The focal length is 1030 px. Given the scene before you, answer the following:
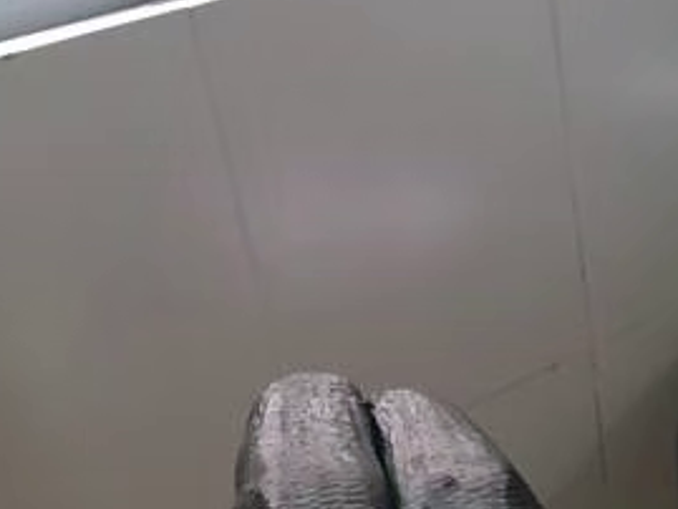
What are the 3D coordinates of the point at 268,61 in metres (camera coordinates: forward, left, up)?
(0.431, 0.030, 0.080)

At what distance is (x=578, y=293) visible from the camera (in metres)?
0.553

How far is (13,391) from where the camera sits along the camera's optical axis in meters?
0.396

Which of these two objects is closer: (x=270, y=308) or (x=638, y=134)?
(x=270, y=308)

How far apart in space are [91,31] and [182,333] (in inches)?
5.06

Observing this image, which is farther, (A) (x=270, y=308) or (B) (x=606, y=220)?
(B) (x=606, y=220)

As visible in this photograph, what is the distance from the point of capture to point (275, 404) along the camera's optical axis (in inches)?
3.42

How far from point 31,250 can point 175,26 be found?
0.345 ft

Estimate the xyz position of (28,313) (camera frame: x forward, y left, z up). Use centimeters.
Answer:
(39.4, 12.2, -2.4)

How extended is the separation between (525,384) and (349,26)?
216 mm

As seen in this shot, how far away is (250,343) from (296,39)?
0.133 m

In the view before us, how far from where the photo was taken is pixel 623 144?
0.550 m

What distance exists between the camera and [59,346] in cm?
40.3

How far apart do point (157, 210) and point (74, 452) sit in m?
0.106

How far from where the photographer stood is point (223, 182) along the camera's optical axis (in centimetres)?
42.9

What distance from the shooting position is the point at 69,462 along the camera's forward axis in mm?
413

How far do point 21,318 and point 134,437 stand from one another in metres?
0.073

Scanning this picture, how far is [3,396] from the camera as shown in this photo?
0.394 metres

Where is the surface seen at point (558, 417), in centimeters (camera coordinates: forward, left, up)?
(56.4, -12.0, -9.1)

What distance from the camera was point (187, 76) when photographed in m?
0.413
